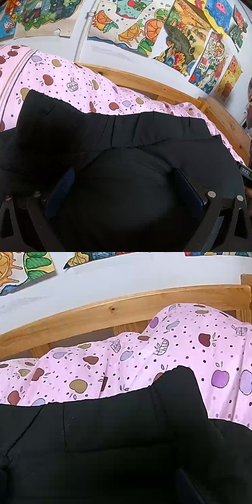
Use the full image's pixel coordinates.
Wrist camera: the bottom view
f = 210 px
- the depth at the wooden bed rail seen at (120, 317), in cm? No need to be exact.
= 40
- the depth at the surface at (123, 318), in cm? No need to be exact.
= 40
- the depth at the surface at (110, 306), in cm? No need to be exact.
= 39
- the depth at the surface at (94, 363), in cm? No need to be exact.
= 22
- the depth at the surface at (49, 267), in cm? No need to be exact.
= 39
